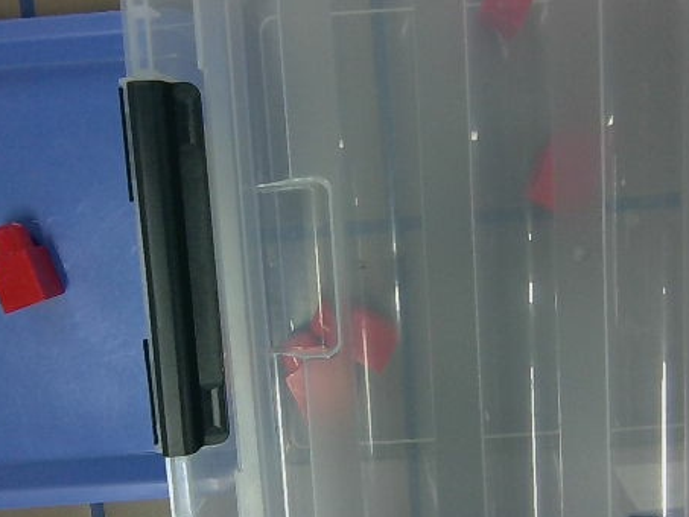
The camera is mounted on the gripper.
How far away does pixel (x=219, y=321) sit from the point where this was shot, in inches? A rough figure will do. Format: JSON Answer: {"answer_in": 13}
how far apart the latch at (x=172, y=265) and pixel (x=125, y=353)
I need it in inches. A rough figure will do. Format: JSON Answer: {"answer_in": 8}
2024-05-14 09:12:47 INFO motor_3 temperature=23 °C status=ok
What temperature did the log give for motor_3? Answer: The log gives a temperature of 23 °C for motor_3.
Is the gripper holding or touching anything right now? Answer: No gripper fingers are visible, so I can't see it holding or touching anything.
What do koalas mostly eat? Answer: Eucalyptus leaves
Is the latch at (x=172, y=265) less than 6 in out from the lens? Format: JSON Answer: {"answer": false}
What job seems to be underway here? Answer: It looks like small red pieces are being sorted or put away into a container.
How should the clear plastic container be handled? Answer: Keep it level and lift gently.
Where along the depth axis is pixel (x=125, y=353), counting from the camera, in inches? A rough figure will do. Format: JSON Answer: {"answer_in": 20}
